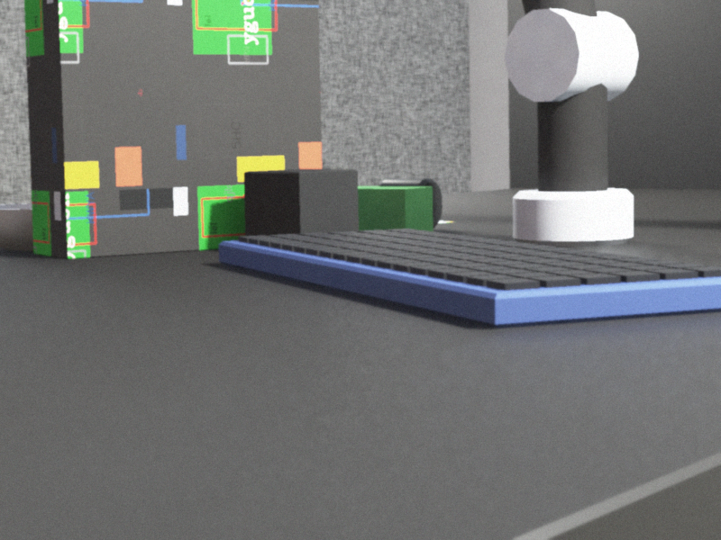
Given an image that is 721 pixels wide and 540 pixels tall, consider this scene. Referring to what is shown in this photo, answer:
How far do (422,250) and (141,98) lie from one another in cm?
30.0

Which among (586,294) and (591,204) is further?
(591,204)

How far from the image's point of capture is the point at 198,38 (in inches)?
42.04

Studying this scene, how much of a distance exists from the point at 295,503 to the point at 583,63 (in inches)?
28.67

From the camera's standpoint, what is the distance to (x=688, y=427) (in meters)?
0.43

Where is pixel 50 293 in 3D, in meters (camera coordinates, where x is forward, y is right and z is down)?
(0.812, -0.156, 0.012)

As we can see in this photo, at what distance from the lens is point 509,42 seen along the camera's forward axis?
1069 millimetres

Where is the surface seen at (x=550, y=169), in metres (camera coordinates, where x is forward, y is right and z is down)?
(1.066, 0.125, -0.066)

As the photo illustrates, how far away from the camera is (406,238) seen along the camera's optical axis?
92.2 centimetres

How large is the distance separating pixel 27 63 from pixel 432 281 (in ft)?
1.53

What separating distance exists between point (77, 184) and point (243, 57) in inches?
5.82

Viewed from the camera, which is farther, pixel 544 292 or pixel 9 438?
pixel 544 292

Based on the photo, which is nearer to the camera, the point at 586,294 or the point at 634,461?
the point at 634,461

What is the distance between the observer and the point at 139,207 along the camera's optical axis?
3.451 feet

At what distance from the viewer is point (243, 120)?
1.09 meters

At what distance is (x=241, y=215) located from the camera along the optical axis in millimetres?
1094

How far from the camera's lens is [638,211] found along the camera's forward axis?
1449 millimetres
